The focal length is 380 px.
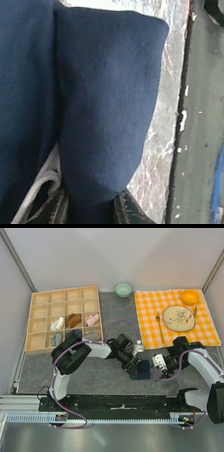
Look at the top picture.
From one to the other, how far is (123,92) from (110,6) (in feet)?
0.212

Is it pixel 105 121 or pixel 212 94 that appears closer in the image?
pixel 105 121

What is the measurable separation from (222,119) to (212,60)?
0.143 feet

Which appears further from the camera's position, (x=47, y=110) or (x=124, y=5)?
(x=124, y=5)

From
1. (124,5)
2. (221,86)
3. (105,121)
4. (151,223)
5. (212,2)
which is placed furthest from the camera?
(221,86)

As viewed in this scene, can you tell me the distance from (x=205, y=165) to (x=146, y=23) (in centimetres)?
15.4

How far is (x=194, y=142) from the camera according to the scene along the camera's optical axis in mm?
246

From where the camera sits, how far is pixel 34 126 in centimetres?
12.9

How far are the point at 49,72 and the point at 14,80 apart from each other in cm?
1.4

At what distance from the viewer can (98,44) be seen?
12.5cm

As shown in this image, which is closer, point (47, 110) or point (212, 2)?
point (47, 110)

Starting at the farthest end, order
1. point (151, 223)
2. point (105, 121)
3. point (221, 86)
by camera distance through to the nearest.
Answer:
point (221, 86)
point (105, 121)
point (151, 223)

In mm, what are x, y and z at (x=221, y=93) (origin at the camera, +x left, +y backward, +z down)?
(-77, -273, -13)

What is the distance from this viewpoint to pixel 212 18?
0.849 ft

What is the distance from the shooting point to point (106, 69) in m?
0.123

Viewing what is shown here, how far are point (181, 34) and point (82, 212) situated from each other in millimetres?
140

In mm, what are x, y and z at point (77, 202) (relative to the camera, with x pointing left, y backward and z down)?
(12, -125, 30)

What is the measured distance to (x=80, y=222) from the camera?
12.6 cm

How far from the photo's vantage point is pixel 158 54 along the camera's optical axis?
0.438 ft

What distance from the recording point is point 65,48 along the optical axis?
130 millimetres

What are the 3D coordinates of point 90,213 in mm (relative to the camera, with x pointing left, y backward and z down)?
(7, -125, 34)

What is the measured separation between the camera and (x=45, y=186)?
0.427 ft
